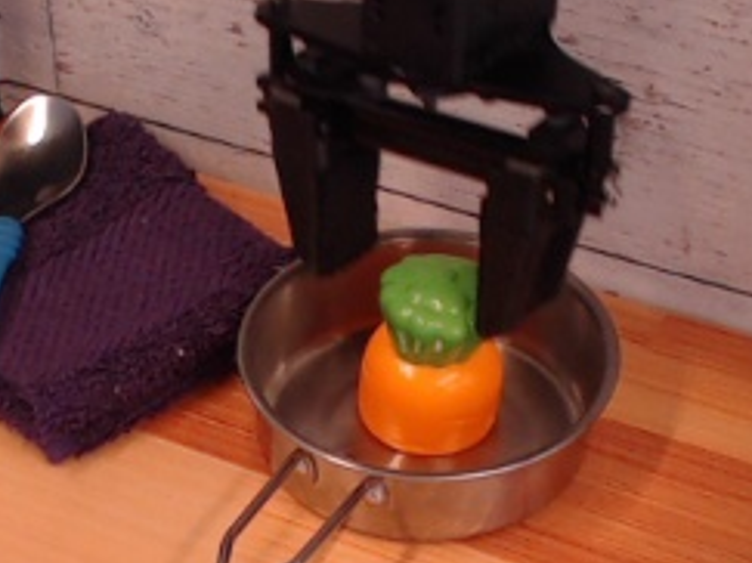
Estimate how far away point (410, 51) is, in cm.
43.9
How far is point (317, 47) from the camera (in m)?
0.475
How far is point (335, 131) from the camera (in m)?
0.475
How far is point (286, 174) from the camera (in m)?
0.480
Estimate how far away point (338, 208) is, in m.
0.492
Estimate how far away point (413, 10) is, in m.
0.432
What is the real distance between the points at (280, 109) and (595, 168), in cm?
8.3
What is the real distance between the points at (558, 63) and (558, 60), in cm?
0.2
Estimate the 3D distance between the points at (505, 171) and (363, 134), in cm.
4.8
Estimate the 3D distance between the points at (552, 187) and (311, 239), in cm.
7.6
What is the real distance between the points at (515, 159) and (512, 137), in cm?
1.7
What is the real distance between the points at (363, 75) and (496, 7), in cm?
5.0
